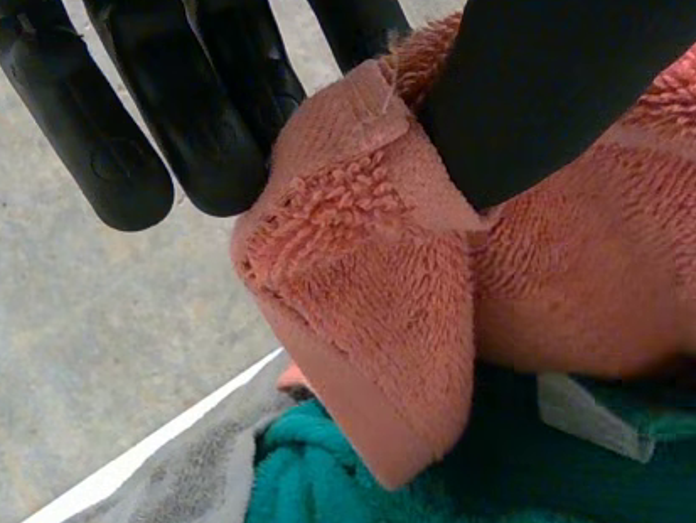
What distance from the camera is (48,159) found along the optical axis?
0.496 m

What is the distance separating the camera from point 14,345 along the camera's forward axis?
1.653ft

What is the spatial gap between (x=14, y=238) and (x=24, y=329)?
0.072 meters

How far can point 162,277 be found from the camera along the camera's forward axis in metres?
0.533

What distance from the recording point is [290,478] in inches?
10.51

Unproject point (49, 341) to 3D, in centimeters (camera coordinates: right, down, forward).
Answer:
(-23.6, 6.4, 51.2)

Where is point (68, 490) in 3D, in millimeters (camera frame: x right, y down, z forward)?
(-227, 185, 530)

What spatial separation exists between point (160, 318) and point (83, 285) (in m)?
0.067

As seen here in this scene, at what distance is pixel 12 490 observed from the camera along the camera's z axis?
51.6 centimetres

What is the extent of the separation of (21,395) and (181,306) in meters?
0.142

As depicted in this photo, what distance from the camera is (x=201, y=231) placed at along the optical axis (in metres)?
0.539

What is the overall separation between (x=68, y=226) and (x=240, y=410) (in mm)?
248

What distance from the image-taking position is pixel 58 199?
0.502 m

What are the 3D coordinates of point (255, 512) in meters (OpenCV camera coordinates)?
(-0.036, 0.095, 0.255)

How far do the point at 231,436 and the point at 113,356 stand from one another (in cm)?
25.3

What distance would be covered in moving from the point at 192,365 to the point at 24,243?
0.166m

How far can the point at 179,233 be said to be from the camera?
534 mm

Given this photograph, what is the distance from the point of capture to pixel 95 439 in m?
0.531
